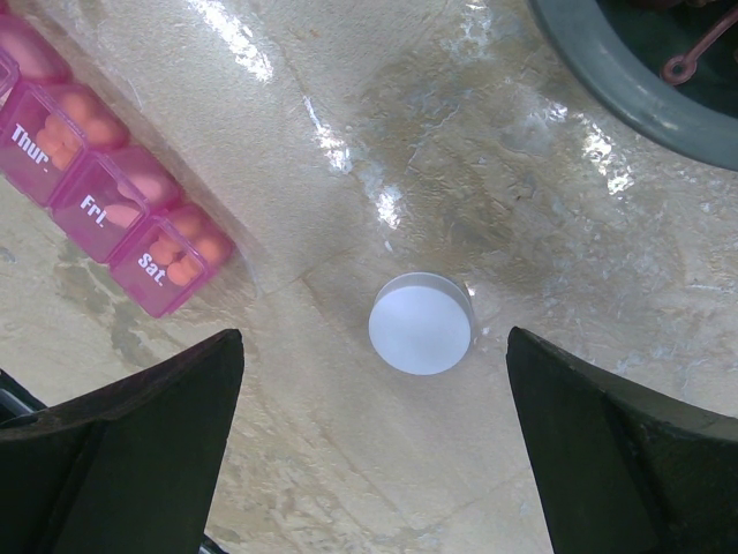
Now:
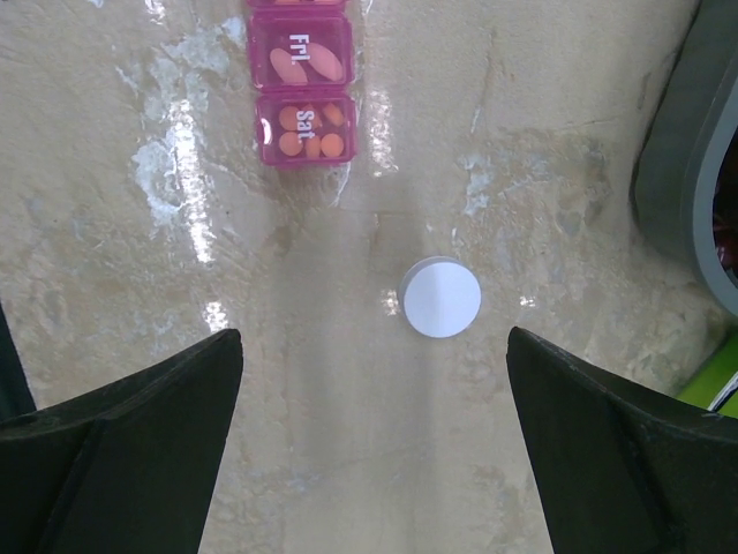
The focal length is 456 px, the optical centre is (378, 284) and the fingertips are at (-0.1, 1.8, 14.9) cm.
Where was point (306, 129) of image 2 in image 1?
[155, 271]
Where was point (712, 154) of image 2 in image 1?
out of view
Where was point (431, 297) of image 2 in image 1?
[404, 333]
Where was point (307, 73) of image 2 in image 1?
[114, 229]
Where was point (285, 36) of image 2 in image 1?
[79, 208]
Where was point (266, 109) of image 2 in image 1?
[123, 274]
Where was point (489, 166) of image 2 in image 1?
[370, 151]
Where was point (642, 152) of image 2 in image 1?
out of view
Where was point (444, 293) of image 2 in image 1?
[416, 321]
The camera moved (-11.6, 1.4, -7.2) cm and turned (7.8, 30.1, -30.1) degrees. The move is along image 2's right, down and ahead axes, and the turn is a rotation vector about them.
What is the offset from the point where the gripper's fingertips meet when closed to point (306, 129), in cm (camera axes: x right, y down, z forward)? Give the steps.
In image 1: (155, 271)
Lens distortion: small
Without the rotation = (155, 271) rotated by (-7.8, -30.1, 30.1) degrees = (-224, 86)
Disparity in x = -224 - 306 = -530 px
Pixels from centre = -224 - 378 = -602 px
Depth = (focal length * move right - pixels from centre * move ahead) / disparity = (456 * (-11.6) - (-602) * (-7.2)) / (-530) = (-5289.6 - 4334.4) / (-530) = -9624 / (-530) = 18.2 cm
Right of the camera = (x - centre x) * depth / focal length = (306 - 378) * 18.2 / 456 = -2.9 cm
Down from the camera = (y - centre y) * depth / focal length = (129 - 284) * 18.2 / 456 = -6.2 cm
Offset = (right, down, depth) - fingertips = (-2.9, -6.2, 18.2) - (-0.1, 1.8, 14.9) = (-2.8, -8.0, 3.3) cm
Between the fingers? no
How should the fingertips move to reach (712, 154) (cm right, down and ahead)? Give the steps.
In image 1: out of view, so can't triangulate
Depth ≈ 16.3 cm
Right of the camera ≈ 12.1 cm
Down from the camera ≈ -4.7 cm
Offset = (right, down, depth) - fingertips = (12.1, -4.7, 16.3) - (-0.1, 1.8, 14.9) = (12.2, -6.5, 1.4) cm
Between the fingers? no
